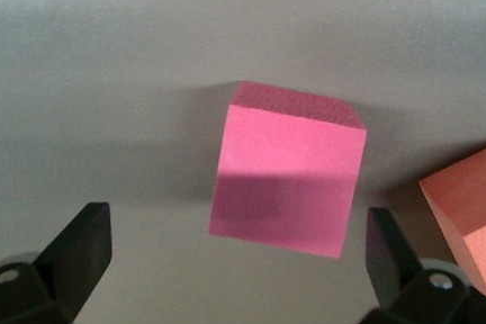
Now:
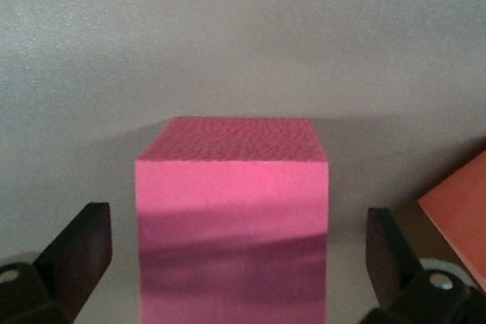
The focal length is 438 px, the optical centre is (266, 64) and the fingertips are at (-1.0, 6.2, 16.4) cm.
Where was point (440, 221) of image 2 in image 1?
[435, 197]
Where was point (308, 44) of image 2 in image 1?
[357, 43]
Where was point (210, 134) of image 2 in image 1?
[275, 97]
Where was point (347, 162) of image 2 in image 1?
[369, 140]
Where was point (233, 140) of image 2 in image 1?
[293, 104]
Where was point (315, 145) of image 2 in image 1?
[356, 119]
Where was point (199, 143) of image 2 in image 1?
[269, 101]
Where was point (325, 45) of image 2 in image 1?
[370, 46]
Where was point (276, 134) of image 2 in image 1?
[324, 106]
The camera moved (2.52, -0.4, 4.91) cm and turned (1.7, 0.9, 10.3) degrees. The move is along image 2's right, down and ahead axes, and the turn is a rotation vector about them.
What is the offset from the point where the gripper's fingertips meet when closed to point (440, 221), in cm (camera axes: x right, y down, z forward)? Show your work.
In image 1: (435, 197)
Lens distortion: small
Without the rotation = (435, 197) rotated by (-1.7, -0.9, -10.3) degrees = (451, 178)
Shift in y = 178 - 221 = -43 px
Pixels from centre = 178 - 64 = 114 px
Depth = (focal length * move down - pixels from centre * move ahead) / shift = (438 * (-0.4) - 114 * 4.91) / (-43) = (-175.2 - 559.74) / (-43) = -734.94 / (-43) = 17.1 cm
Right of the camera = (x - centre x) * depth / focal length = (440 - 266) * 17.1 / 438 = 6.8 cm
Down from the camera = (y - centre y) * depth / focal length = (221 - 64) * 17.1 / 438 = 6.1 cm
From the fingertips = (right, down, depth) - fingertips = (6.8, 6.1, 17.1) - (-1.0, 6.2, 16.4) = (7.8, -0.1, 0.7) cm
Between the fingers? no
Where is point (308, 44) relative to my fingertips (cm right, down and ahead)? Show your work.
In image 1: (357, 43)
Lens distortion: small
Without the rotation = (357, 43) rotated by (-1.7, -0.9, -10.3) degrees = (346, 41)
Shift in x = 346 - 308 = 38 px
Pixels from centre = 346 - 266 = 80 px
Depth = (focal length * move right - pixels from centre * move ahead) / shift = (438 * 2.52 - 80 * 4.91) / 38 = (1103.76 - 392.8) / 38 = 710.96 / 38 = 18.7 cm
Right of the camera = (x - centre x) * depth / focal length = (308 - 266) * 18.7 / 438 = 1.8 cm
Down from the camera = (y - centre y) * depth / focal length = (44 - 64) * 18.7 / 438 = -0.9 cm
From the fingertips = (right, down, depth) - fingertips = (1.8, -0.9, 18.7) - (-1.0, 6.2, 16.4) = (2.8, -7.1, 2.3) cm
Between the fingers? no
